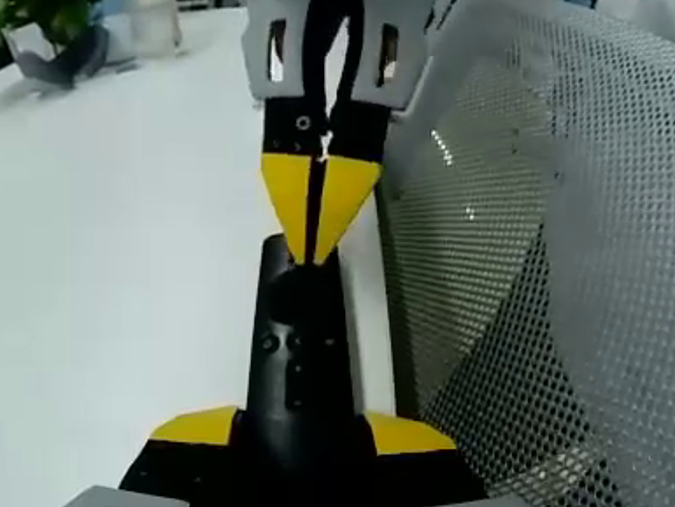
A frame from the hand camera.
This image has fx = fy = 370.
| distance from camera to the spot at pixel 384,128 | 136 millimeters |
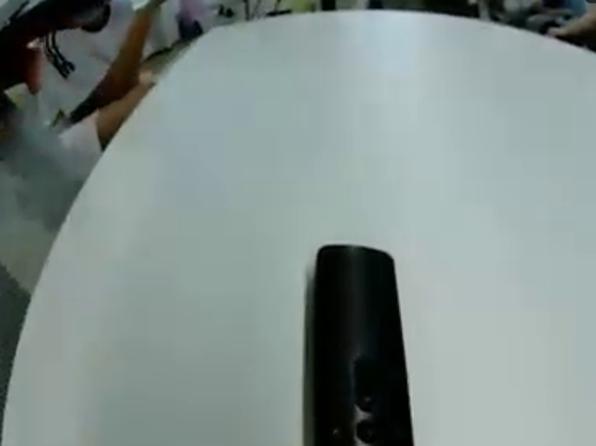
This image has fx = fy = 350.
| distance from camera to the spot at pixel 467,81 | 322 millimeters |
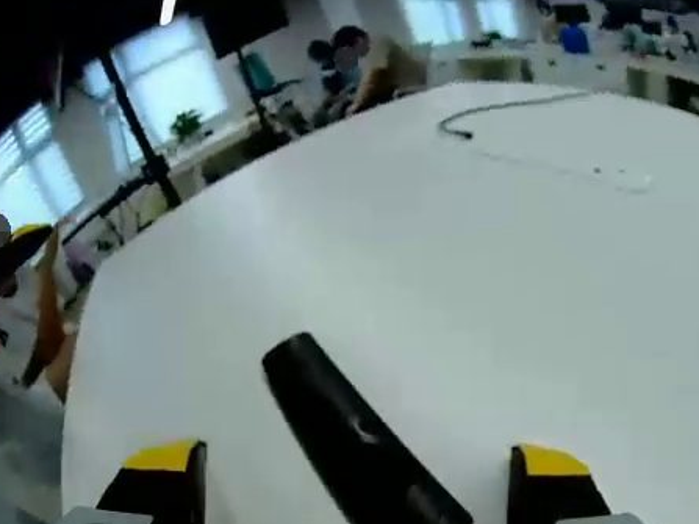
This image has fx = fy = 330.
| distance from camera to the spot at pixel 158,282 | 375 millimeters |
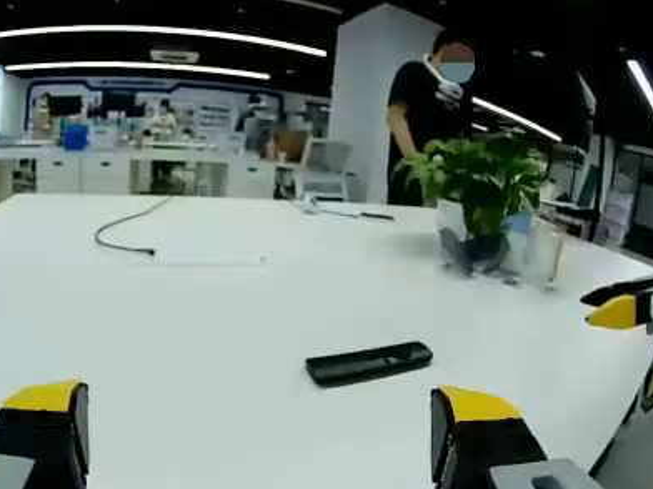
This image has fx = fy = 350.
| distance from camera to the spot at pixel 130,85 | 4527 millimeters |
